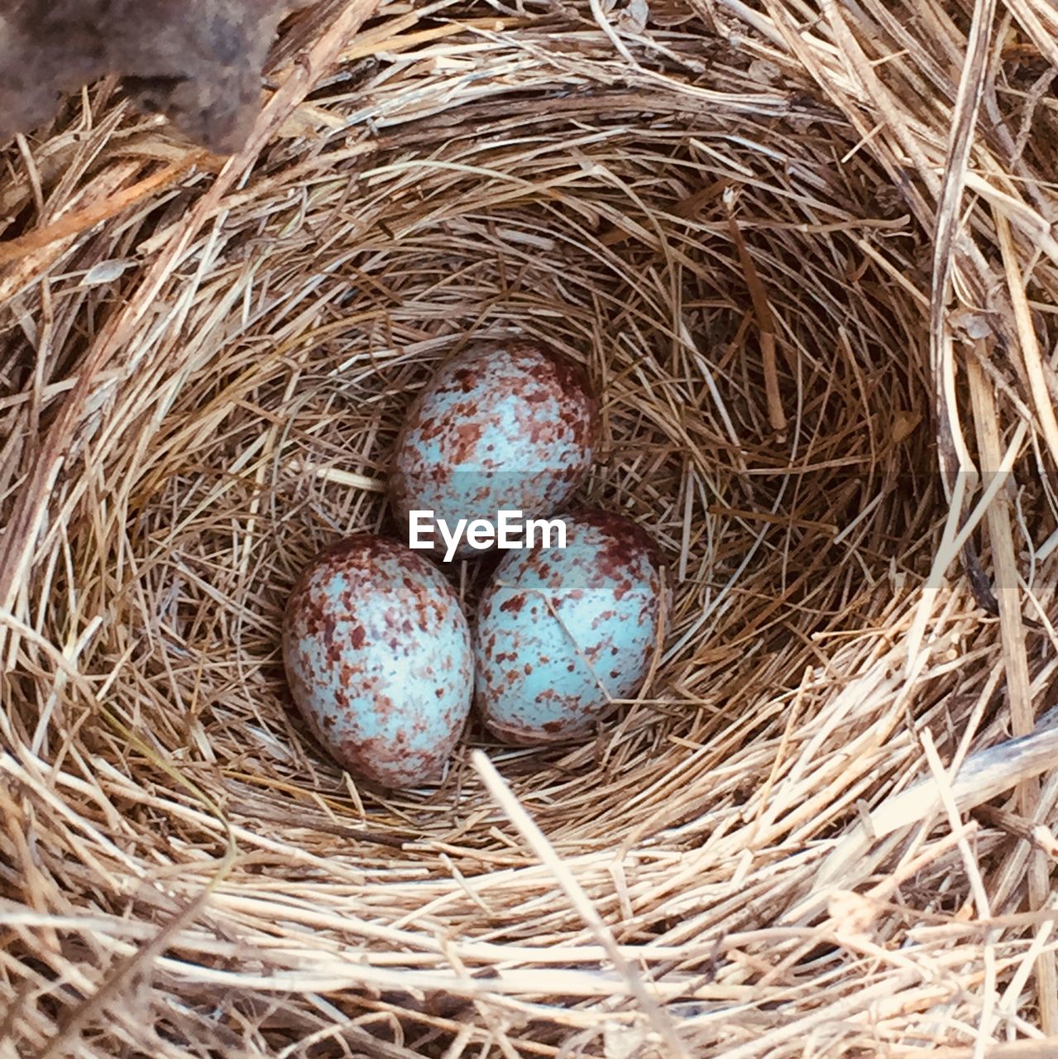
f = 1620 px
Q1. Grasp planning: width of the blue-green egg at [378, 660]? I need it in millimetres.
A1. 15 mm

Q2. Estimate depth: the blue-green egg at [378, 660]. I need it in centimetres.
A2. 12.9 cm

